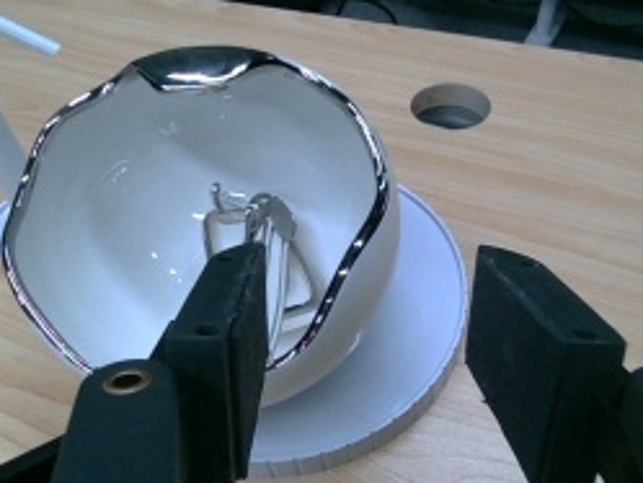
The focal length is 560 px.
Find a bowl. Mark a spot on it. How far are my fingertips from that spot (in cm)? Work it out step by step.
Where the fingertips would meet: pixel (368, 314), depth ≈ 11.2 cm
Bowl: pixel (213, 153), depth ≈ 24.7 cm
Ahead = object depth - fingertip depth = 24.7 - 11.2 = 13.5 cm
Right of the fingertips ≈ -5.7 cm
Down from the fingertips ≈ -6.1 cm
Distance = √(ahead² + right² + down²) = √(13.5² + (-5.7)² + (-6.1)²) = 15.9 cm
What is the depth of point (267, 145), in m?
0.24
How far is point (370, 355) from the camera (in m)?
0.23
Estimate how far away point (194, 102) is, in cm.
22.6
